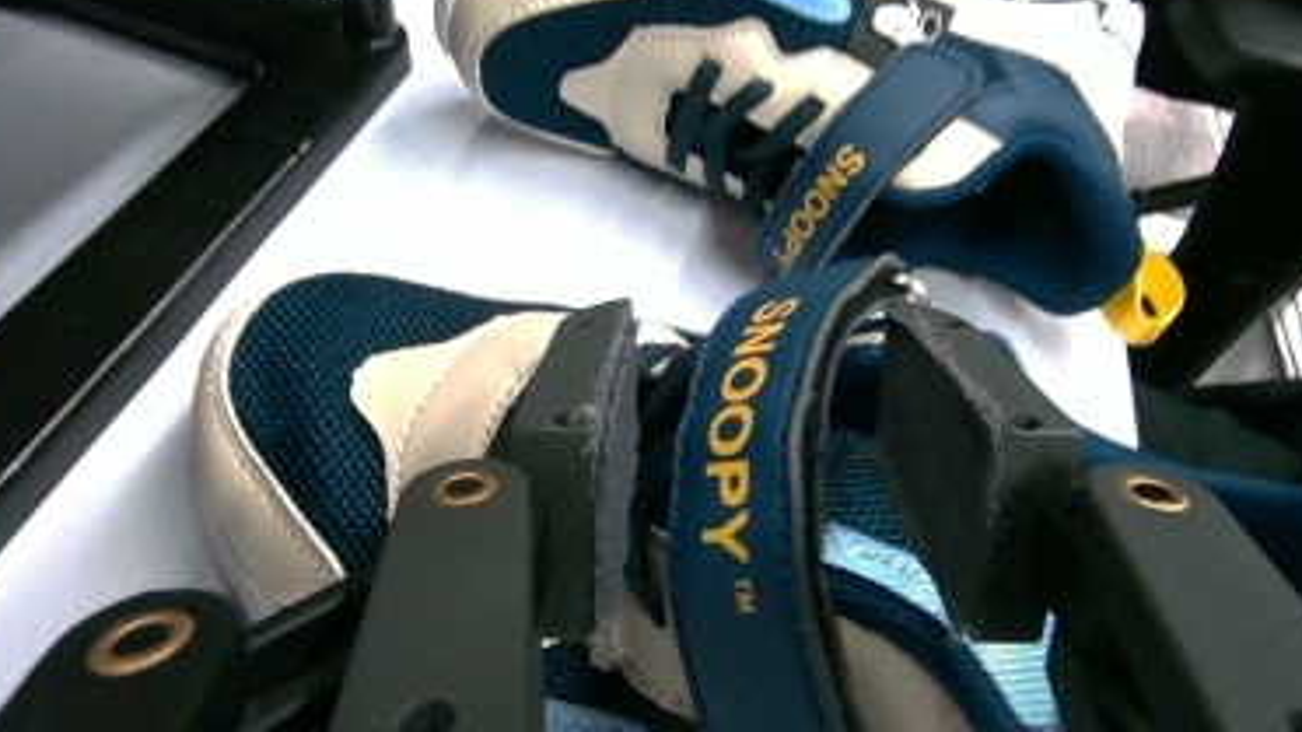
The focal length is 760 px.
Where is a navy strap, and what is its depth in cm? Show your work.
Position in the image: (918, 92)
Endpoints: (765, 263), (958, 47)
Apparent size = sqrt((958 - 765)^2 + (263 - 47)^2) = 290 px
Real size ≈ 7.4 cm
Distance = focal length * real size / apparent size = 760 * 7.4 / 290 = 19.4 cm
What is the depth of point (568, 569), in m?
0.076
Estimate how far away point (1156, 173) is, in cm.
156.9
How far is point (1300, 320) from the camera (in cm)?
132.5
